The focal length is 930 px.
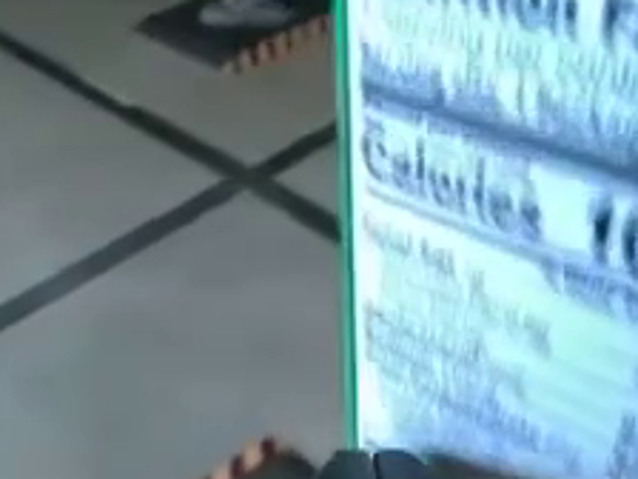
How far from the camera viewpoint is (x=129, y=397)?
1.53m

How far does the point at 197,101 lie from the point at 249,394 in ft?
3.34

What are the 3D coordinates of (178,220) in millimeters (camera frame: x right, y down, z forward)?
(-294, -34, 1925)

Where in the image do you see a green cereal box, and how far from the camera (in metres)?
(630,186), 0.077 metres

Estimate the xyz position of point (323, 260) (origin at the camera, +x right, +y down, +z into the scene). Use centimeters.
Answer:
(0.6, 4.5, 179.2)

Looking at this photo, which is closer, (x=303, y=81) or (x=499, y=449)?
(x=499, y=449)

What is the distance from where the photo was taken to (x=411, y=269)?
0.320 ft

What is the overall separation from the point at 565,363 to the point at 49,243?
1894mm

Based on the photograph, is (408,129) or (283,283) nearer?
(408,129)

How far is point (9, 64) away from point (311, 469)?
5.397 feet

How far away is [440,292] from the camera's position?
0.10 metres

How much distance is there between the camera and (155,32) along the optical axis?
2643mm

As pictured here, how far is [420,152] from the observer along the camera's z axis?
9.0cm

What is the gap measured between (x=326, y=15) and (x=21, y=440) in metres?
1.62

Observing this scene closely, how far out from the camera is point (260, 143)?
2.15 meters

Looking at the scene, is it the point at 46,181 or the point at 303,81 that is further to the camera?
the point at 303,81

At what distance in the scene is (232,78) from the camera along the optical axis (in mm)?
2415

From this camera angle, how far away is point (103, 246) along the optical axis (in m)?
1.87
